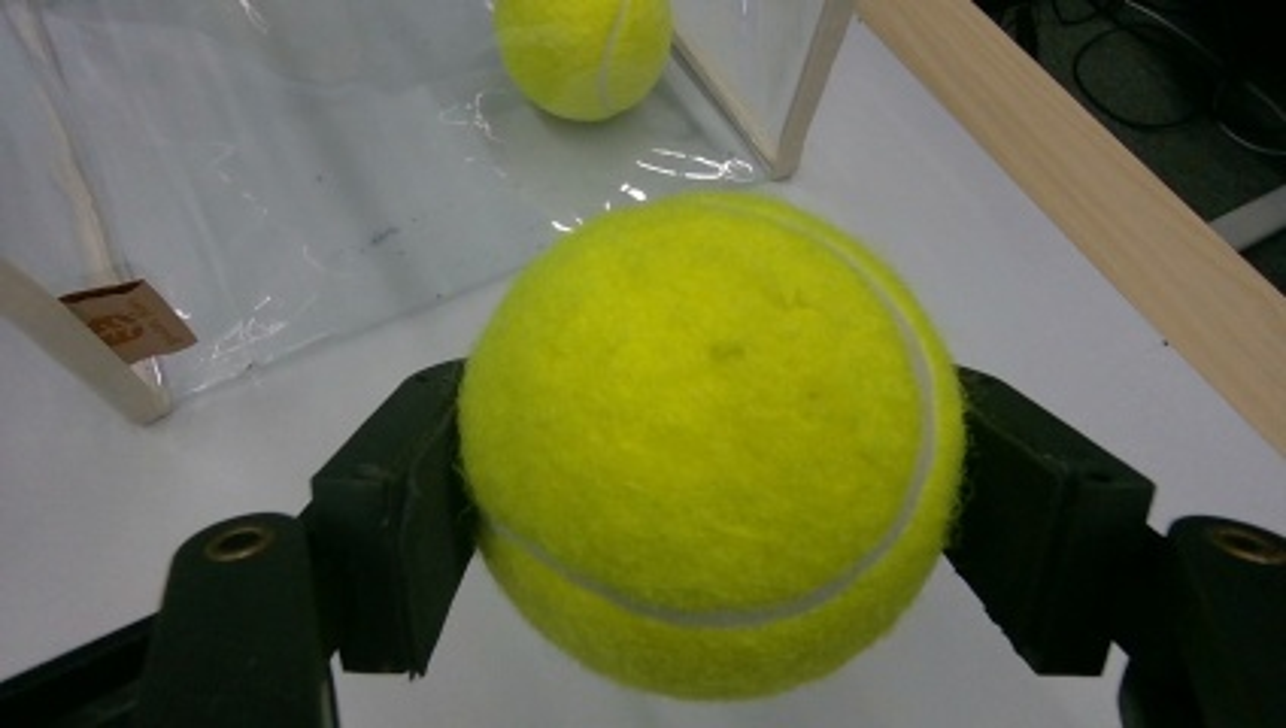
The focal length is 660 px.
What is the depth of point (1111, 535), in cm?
6.8
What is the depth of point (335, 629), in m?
0.07
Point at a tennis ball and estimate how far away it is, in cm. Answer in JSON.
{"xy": [711, 429], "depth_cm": 7.1}
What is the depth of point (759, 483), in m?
0.07
